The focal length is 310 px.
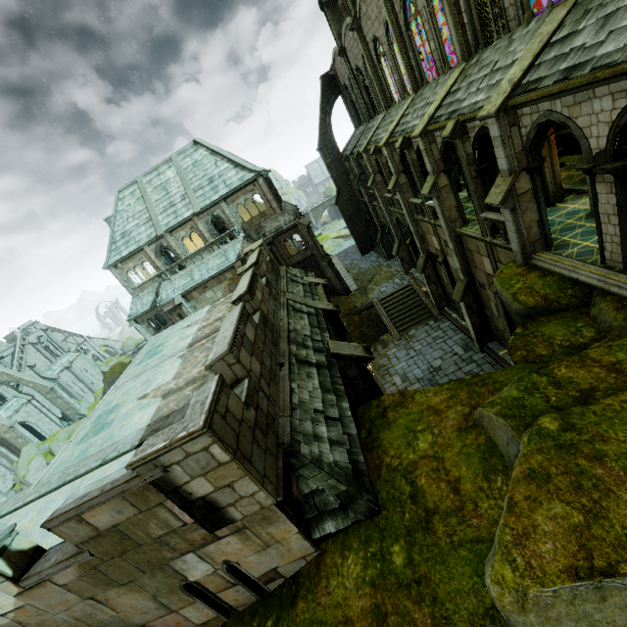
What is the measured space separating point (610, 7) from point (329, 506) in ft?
42.9

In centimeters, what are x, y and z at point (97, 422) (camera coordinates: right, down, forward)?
(-831, 420, 1205)

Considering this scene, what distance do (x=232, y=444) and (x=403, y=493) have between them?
10.8 feet

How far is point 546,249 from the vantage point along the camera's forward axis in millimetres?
11859

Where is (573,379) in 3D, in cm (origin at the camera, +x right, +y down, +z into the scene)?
(392, 100, 473)

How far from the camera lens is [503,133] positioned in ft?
33.6

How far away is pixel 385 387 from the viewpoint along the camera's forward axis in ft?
75.1

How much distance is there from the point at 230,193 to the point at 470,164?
23.1 meters

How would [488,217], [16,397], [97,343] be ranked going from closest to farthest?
[488,217]
[16,397]
[97,343]

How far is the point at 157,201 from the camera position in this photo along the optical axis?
1261 inches

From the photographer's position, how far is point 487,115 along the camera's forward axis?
10.1 meters

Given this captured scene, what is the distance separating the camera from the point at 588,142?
8.23 metres

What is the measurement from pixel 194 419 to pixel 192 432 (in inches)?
14.5

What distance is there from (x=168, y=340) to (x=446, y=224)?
16.4 m

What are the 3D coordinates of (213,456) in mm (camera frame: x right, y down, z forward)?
(-1504, 2135, 4695)

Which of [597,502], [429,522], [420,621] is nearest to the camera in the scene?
[597,502]

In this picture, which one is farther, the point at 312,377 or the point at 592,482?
the point at 312,377

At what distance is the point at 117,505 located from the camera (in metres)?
4.93

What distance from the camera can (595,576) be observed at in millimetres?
2977

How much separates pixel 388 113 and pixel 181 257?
23.3m

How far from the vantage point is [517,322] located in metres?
11.6

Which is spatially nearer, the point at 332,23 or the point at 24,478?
the point at 332,23
